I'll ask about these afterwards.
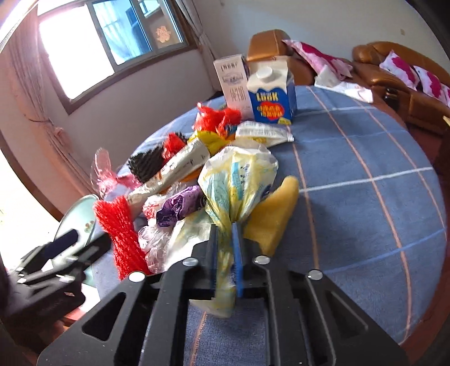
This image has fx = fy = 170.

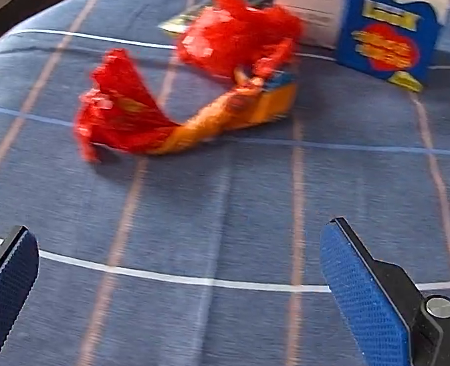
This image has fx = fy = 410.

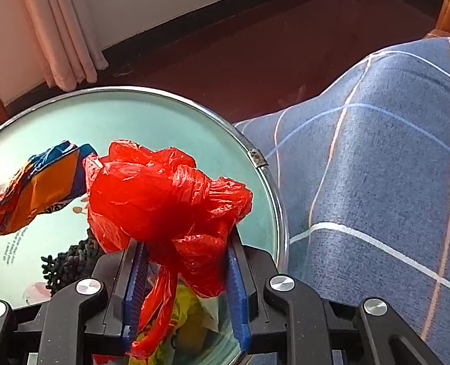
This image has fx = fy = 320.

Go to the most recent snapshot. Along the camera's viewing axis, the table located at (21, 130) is 7.8 inches out.
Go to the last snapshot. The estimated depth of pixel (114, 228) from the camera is 3.9 inches.
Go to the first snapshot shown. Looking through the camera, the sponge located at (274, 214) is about 5.4 inches away.
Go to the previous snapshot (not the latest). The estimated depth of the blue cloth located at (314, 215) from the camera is 8.7 inches.
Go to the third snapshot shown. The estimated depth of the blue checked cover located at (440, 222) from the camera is 5.8 inches.
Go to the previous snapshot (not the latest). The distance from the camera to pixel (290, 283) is 7.8 inches.
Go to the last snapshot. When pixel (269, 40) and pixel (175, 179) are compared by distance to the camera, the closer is pixel (175, 179).
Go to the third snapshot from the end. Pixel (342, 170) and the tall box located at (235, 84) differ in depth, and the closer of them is pixel (342, 170).
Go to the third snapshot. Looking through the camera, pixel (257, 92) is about 44.6 inches away.
